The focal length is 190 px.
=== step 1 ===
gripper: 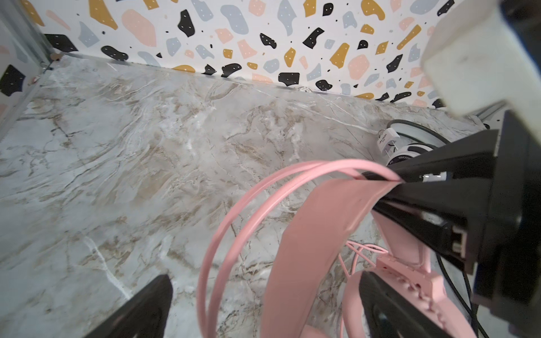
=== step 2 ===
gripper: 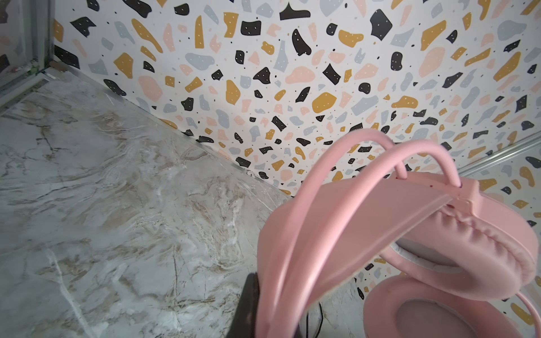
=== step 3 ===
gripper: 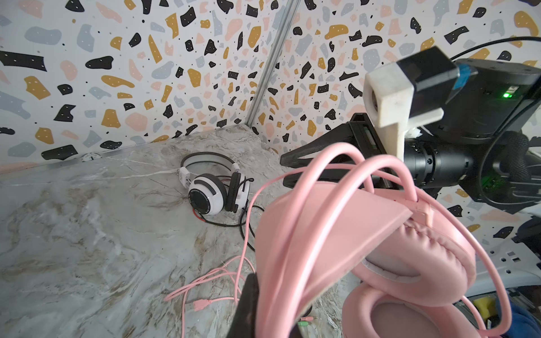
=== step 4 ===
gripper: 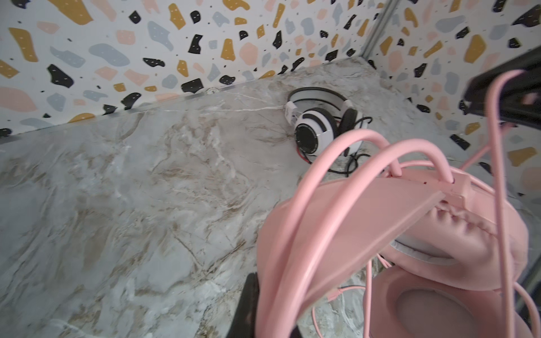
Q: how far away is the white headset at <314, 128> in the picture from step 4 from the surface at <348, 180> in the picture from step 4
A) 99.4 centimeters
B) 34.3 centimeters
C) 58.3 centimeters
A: B
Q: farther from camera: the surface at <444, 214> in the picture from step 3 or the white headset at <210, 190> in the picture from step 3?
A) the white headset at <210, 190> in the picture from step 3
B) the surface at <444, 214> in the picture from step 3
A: A
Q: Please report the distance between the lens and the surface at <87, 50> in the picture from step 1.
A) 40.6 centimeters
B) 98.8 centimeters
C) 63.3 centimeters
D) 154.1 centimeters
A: A
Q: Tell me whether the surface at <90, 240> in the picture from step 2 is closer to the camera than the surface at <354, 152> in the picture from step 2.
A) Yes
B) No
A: A
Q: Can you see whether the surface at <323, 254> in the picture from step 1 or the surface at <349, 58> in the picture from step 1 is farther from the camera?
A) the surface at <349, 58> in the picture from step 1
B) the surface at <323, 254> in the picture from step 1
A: A
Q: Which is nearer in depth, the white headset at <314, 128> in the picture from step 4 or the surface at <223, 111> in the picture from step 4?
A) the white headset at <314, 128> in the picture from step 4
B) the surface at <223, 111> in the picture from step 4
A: A
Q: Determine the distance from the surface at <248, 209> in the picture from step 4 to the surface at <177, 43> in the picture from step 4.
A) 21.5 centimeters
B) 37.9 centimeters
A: B
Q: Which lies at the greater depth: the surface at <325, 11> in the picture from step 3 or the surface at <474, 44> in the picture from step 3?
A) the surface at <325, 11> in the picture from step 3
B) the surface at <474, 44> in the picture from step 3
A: A
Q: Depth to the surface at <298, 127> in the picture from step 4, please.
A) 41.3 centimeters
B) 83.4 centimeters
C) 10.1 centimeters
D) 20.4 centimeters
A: A
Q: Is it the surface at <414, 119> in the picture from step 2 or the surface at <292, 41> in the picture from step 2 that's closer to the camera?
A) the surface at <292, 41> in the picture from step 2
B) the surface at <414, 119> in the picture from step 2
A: A
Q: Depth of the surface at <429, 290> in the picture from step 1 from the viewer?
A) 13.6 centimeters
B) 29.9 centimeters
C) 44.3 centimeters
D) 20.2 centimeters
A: A
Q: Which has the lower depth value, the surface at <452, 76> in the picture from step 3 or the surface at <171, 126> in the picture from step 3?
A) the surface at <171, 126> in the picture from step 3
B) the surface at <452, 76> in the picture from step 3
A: B
